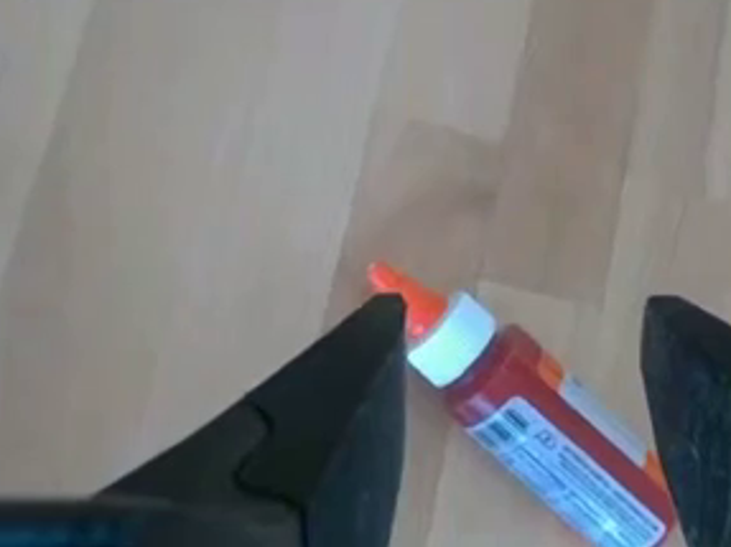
1. From this vantage point, how far off is the point at (355, 250)? Roughly is fine.
About 270 millimetres
2. Q: distance between the orange bottle at pixel (525, 413) and the point at (439, 466)? Roughly is fine.
About 39 millimetres
3. Tell which is farther away: the point at (610, 314) or the point at (39, 446).
The point at (610, 314)
